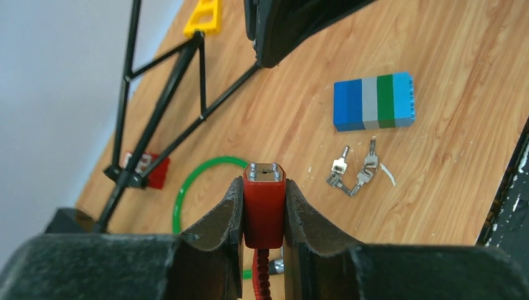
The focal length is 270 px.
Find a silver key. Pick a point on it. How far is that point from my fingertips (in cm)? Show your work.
Where the fingertips would meet: pixel (266, 184), depth ≈ 14.9 cm
Silver key: pixel (339, 168), depth ≈ 37.6 cm
Ahead = object depth - fingertip depth = 37.6 - 14.9 = 22.7 cm
Right of the fingertips ≈ 9.8 cm
Down from the fingertips ≈ 0.5 cm
Straight-line distance = √(ahead² + right² + down²) = √(22.7² + 9.8² + 0.5²) = 24.7 cm
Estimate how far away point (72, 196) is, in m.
0.64
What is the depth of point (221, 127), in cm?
49.4
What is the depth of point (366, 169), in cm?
35.9
